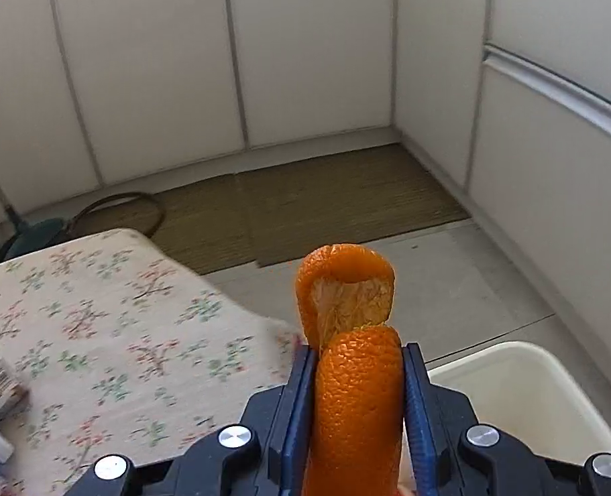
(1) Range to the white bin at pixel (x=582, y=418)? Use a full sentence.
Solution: The white bin at pixel (x=582, y=418) sits 26.7 cm from the camera.
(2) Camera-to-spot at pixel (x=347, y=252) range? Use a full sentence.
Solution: From the viewpoint of this photo, the spot at pixel (x=347, y=252) is 11.8 cm away.
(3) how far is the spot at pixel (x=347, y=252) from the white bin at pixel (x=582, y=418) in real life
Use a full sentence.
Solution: A string stretched from the white bin at pixel (x=582, y=418) to the spot at pixel (x=347, y=252) would measure 29.8 cm.
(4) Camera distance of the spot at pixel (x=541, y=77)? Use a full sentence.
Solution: The range from the camera to the spot at pixel (x=541, y=77) is 50.7 cm.
